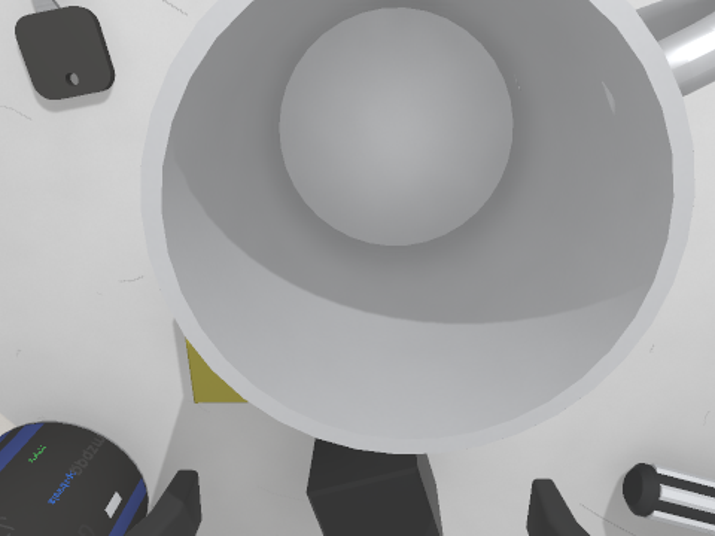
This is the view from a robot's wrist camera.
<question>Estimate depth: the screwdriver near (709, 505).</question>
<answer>About 214 mm.</answer>
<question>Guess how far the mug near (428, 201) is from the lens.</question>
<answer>About 195 mm.</answer>
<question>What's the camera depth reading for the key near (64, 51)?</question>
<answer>About 184 mm.</answer>
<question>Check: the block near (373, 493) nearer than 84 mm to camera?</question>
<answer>No.</answer>
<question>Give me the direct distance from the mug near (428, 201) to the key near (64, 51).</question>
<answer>About 121 mm.</answer>
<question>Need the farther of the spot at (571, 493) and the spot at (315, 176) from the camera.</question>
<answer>The spot at (571, 493).</answer>
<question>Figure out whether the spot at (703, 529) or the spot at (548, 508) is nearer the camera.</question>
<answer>The spot at (548, 508).</answer>
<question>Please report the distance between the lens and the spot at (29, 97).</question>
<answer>About 192 mm.</answer>
